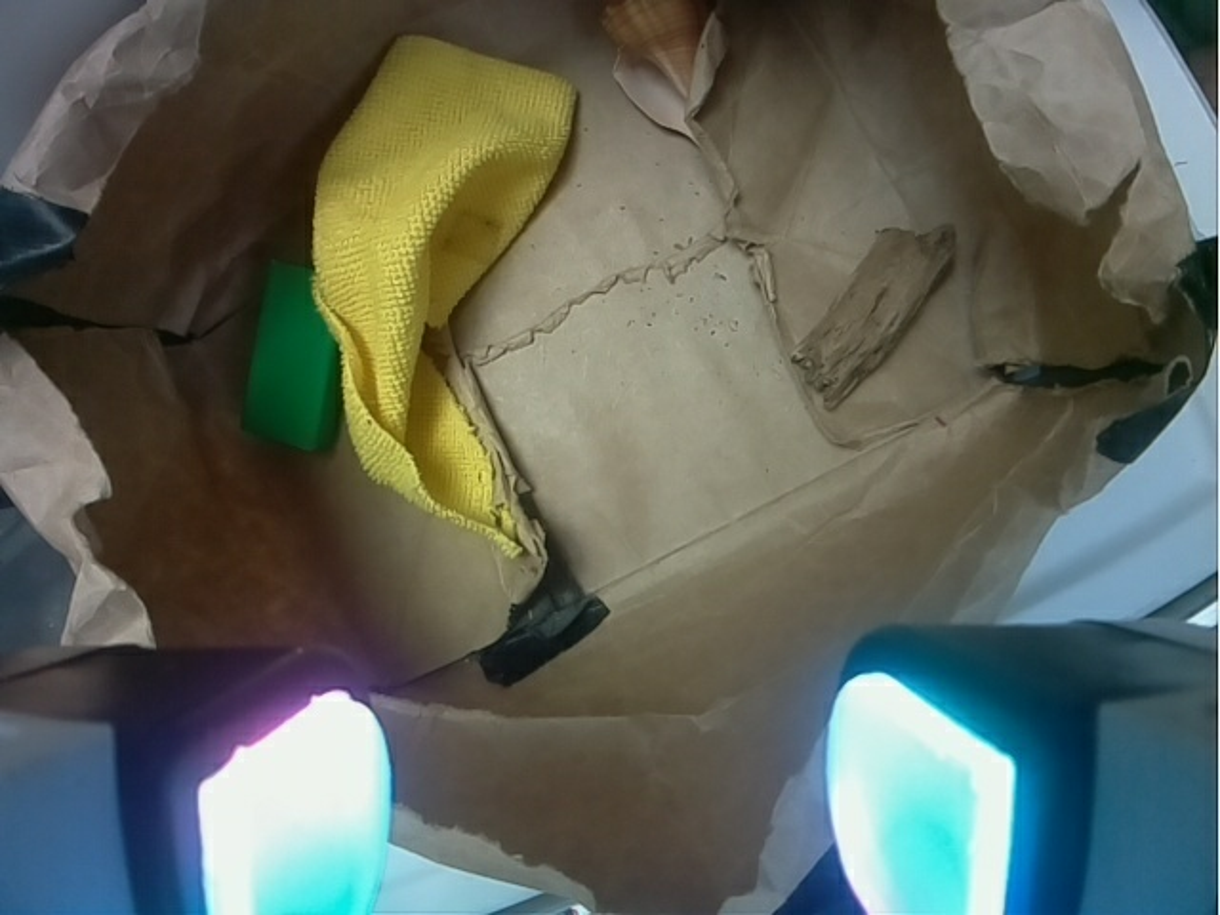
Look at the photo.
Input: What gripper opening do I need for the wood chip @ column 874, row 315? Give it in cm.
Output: 2.4 cm
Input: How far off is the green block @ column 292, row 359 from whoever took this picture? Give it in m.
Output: 0.213 m
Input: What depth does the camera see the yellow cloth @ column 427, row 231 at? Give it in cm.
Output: 18.4 cm
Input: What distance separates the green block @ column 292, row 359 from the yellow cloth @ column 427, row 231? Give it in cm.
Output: 6.9 cm
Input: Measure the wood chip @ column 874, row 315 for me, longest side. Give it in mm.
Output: 65 mm
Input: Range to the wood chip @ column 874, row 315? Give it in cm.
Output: 20.4 cm
